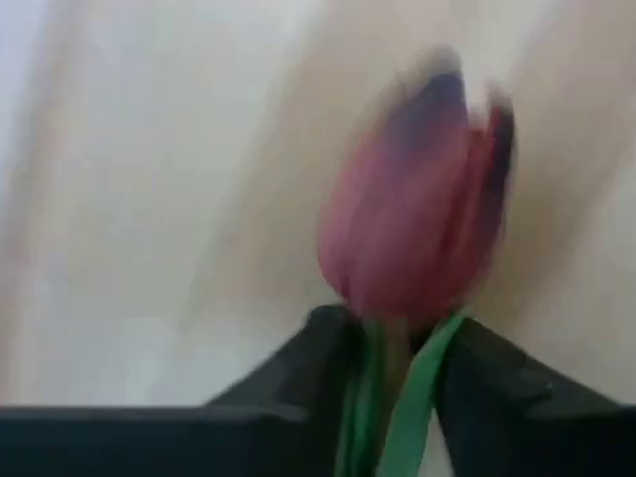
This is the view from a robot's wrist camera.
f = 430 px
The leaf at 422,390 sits 8.4 centimetres from the camera.
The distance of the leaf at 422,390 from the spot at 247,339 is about 4.3 centimetres.
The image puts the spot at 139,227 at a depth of 9.7 centimetres.
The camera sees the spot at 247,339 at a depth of 10.4 centimetres.
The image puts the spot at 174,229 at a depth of 9.7 centimetres.
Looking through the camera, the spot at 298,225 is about 9.6 centimetres away.
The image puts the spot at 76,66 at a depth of 8.9 centimetres.
